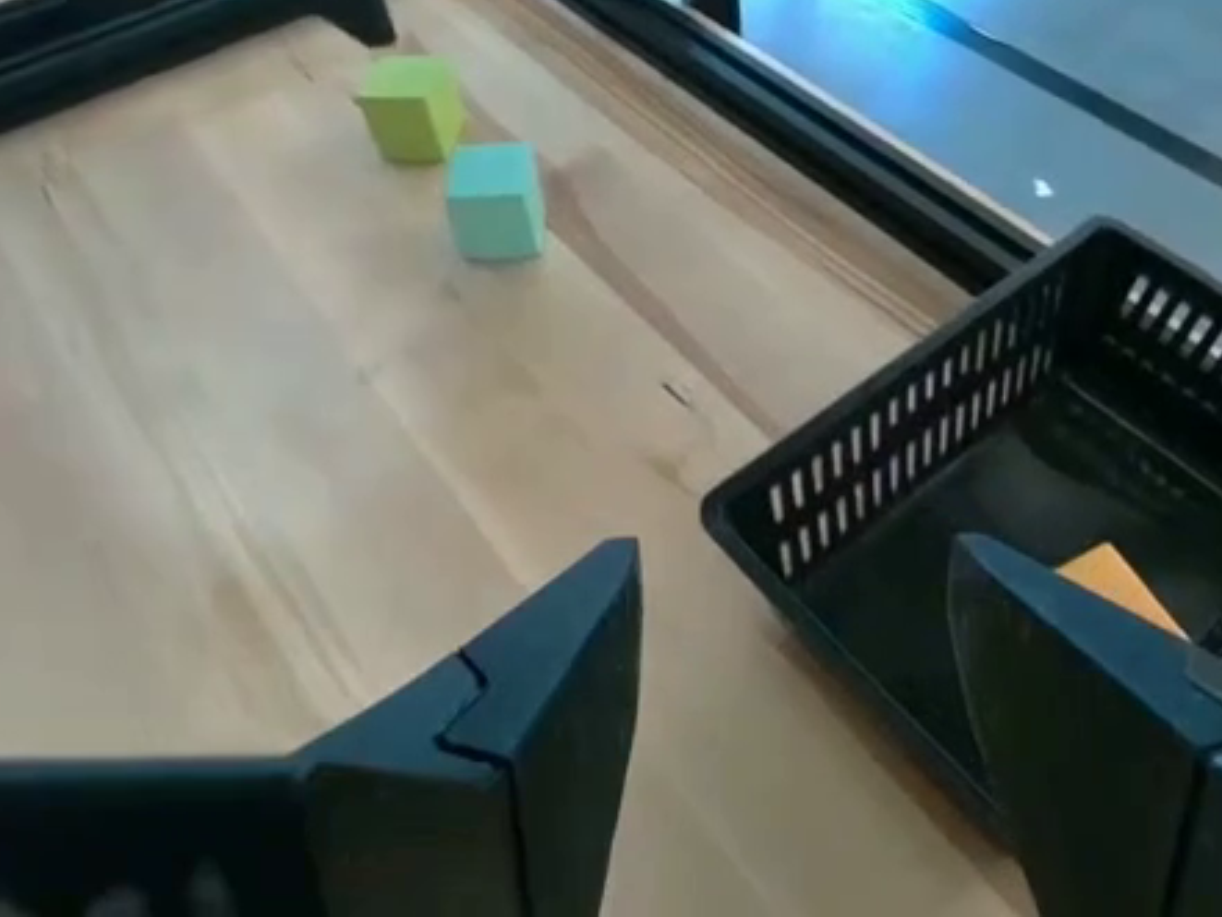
Does the yellow-green block at column 411, row 101 measure less than 2.5 centimetres from side to side? Yes or no? -> No.
How far apart, point to point, are the black slotted plastic bin at column 1112, row 414 and the yellow-green block at column 411, row 101 in cm? Leave out the unit. -> 29.0
From the camera, how far is the yellow-green block at column 411, row 101 in cm? Leave out the unit. -> 36.0
Give the depth of the black slotted plastic bin at column 1112, row 414 relative to the camera. Give it in cm. Leave out the unit. -> 28.8
